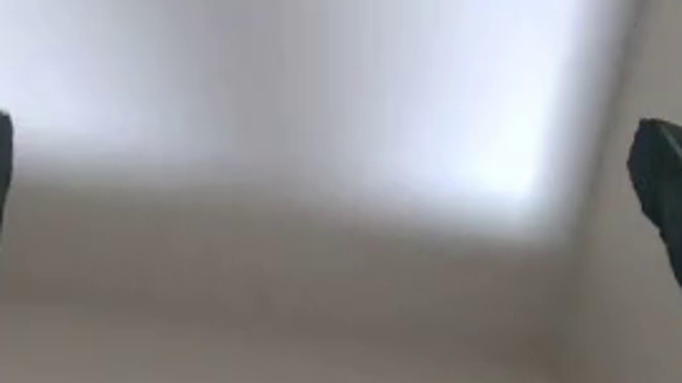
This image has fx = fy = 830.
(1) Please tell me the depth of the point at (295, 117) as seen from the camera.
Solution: About 372 mm.
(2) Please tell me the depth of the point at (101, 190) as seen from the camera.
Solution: About 370 mm.
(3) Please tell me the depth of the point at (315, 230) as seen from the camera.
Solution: About 387 mm.
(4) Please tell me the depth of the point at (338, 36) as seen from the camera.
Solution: About 365 mm.
